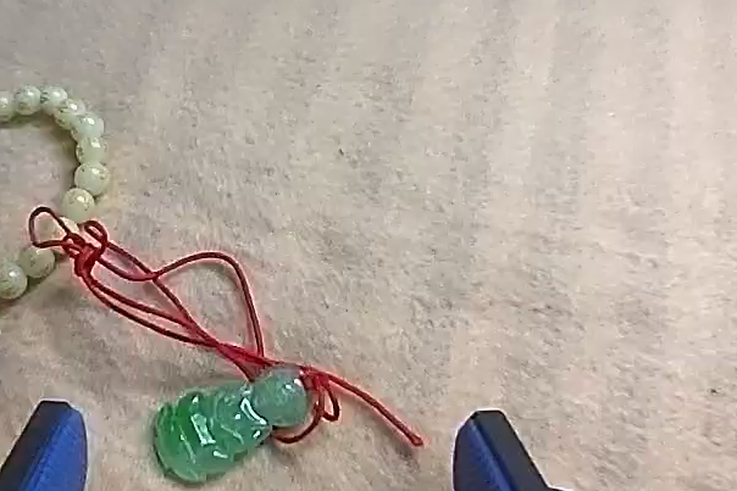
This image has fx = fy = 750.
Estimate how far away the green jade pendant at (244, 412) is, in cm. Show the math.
Physical span ≈ 3.1 cm
Edges: (158, 456), (303, 383)
Span in pixels = sqrt((303 - 158)^2 + (456 - 383)^2) = 162 px
Depth = focal length * physical span / span in pixels = 750 * 3.1 / 162 = 14.4 cm
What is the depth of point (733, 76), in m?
0.17
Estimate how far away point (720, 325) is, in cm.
13.7
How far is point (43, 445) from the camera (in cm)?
10.3
